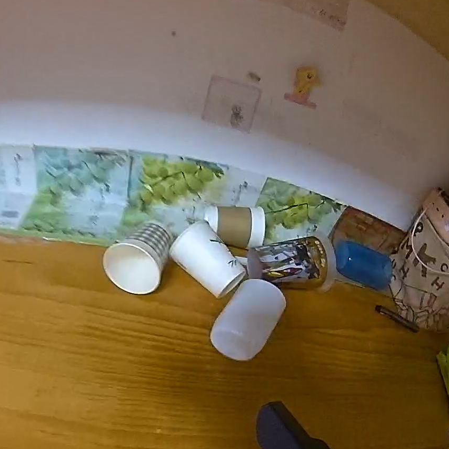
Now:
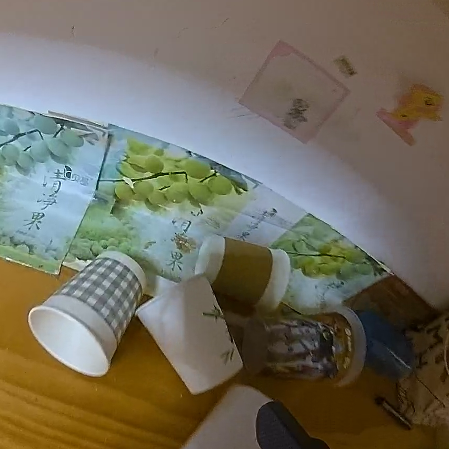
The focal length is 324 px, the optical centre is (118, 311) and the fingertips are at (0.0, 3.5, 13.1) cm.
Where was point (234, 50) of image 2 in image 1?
[189, 88]
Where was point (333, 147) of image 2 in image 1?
[267, 129]
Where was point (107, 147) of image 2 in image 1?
[130, 165]
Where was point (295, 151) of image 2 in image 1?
[245, 139]
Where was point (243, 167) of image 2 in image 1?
[216, 158]
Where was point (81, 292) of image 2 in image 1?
[134, 236]
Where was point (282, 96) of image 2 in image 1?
[224, 107]
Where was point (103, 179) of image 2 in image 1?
[132, 189]
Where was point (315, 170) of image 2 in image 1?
[261, 147]
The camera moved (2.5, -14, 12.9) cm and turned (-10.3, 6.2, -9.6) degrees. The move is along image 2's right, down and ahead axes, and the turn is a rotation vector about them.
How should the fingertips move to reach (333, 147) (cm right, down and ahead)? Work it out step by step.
Match in image 1: (267, 129)
Lens distortion: too large to triangulate
Depth ~ 20.8 cm
Right of the camera ~ 18.7 cm
Down from the camera ~ -14.2 cm
Offset = (right, down, depth) - fingertips = (18.7, -14.2, 20.8) - (0.0, 3.5, 13.1) = (18.7, -17.7, 7.7) cm
If I closed now, would that point be between the fingertips? no
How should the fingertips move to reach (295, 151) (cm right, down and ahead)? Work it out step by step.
Match in image 1: (245, 139)
Lens distortion: too large to triangulate
Depth ~ 22.8 cm
Right of the camera ~ 15.6 cm
Down from the camera ~ -14.1 cm
Offset = (right, down, depth) - fingertips = (15.6, -14.1, 22.8) - (0.0, 3.5, 13.1) = (15.6, -17.6, 9.7) cm
If I closed now, would that point be between the fingertips? no
